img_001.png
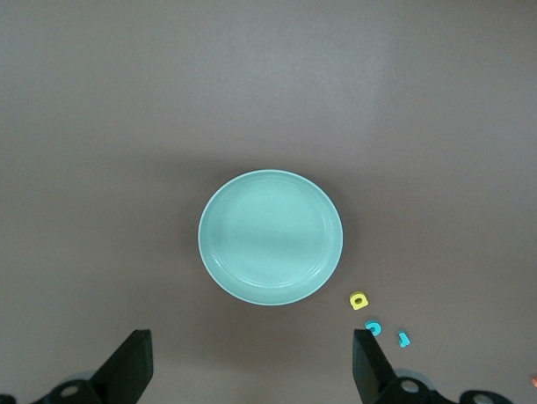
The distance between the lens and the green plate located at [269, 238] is 48.8 cm.
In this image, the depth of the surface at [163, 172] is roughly 47.2 cm.
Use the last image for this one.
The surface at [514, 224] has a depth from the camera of 47.8 cm.
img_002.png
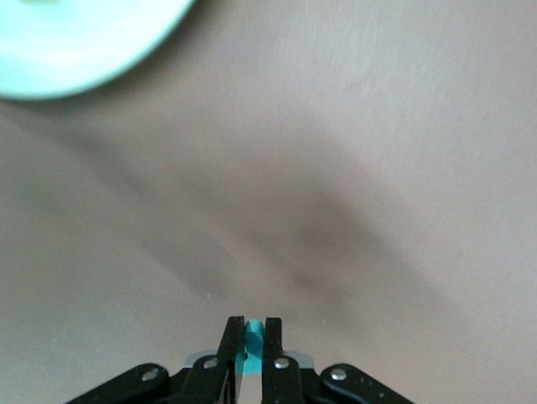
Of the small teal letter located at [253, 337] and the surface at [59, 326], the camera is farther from the surface at [59, 326].
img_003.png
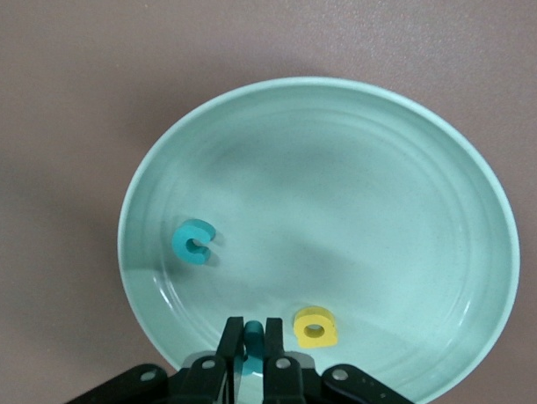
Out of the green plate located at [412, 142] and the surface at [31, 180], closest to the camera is the green plate located at [412, 142].
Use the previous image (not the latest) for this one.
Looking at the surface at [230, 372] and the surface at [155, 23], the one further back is the surface at [155, 23].
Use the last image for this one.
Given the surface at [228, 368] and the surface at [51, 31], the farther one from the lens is the surface at [51, 31].
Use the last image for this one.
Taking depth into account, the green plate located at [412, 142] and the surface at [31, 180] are 21.5 cm apart.
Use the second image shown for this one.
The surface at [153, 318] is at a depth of 20.2 cm.
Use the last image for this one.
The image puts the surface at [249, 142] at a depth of 17.0 cm.
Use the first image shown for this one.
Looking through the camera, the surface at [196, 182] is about 47.5 cm away.
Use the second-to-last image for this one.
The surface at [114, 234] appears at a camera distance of 19.3 cm.
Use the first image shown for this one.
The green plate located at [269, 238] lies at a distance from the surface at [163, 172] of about 17.4 cm.
